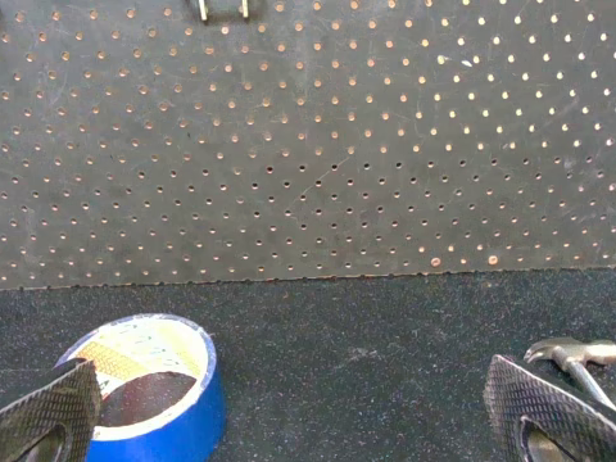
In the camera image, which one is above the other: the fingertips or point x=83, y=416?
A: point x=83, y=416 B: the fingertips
B
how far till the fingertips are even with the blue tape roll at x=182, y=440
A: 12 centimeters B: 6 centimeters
B
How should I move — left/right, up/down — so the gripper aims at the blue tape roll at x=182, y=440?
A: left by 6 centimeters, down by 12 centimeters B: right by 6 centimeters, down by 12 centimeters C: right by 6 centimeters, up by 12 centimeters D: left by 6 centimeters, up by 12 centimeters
A
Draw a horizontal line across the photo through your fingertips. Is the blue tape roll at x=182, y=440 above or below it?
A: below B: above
A
